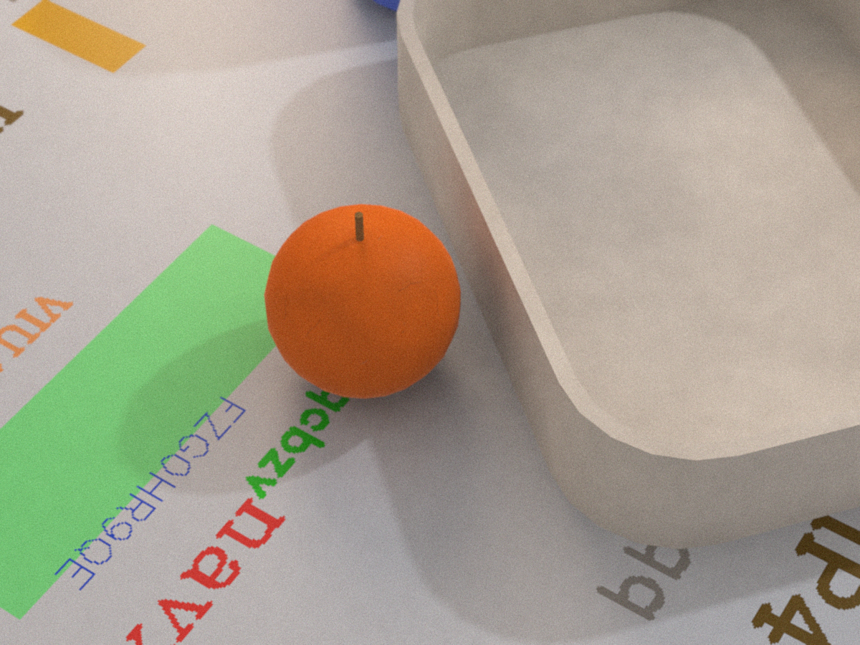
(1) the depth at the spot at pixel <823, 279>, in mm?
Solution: Roughly 555 millimetres.
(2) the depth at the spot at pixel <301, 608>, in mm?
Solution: Roughly 475 millimetres.
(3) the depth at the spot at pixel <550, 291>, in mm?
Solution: Roughly 552 millimetres.
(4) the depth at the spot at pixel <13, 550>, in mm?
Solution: Roughly 489 millimetres.
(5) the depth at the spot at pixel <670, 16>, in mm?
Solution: Roughly 647 millimetres.
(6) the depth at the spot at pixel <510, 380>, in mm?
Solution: Roughly 531 millimetres.
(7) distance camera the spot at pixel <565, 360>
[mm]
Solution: It's about 478 millimetres away.
